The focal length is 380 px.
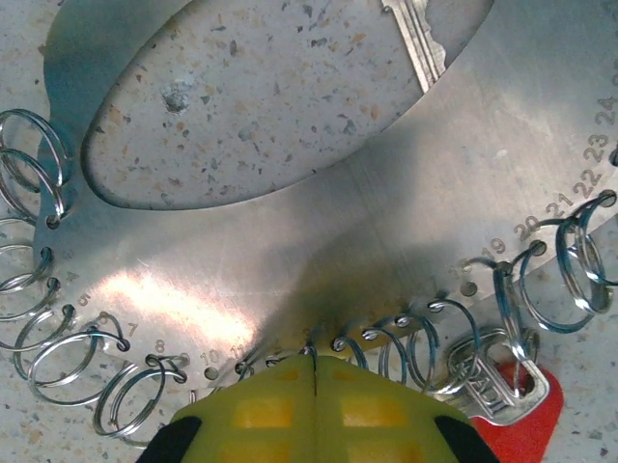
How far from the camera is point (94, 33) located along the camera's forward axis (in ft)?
0.329

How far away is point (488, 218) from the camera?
9.7cm

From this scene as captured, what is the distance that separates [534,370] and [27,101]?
0.518 ft

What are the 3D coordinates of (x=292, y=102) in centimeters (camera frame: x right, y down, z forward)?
(-0.5, -3.5, 9.8)

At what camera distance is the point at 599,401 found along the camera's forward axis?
102 millimetres

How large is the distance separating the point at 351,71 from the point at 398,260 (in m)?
0.051

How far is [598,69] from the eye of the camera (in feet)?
0.294

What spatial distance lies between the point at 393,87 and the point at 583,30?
45 mm

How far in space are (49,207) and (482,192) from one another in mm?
120

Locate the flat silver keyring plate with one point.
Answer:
[386,222]

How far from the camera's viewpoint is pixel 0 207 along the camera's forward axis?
0.111m

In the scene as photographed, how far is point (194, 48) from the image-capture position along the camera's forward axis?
0.323 ft

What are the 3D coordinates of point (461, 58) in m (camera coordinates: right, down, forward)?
(0.037, -0.044, 0.092)

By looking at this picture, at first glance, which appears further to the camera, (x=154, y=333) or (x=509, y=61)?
(x=154, y=333)

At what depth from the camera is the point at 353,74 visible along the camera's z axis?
9.6cm

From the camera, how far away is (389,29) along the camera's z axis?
9.3 cm
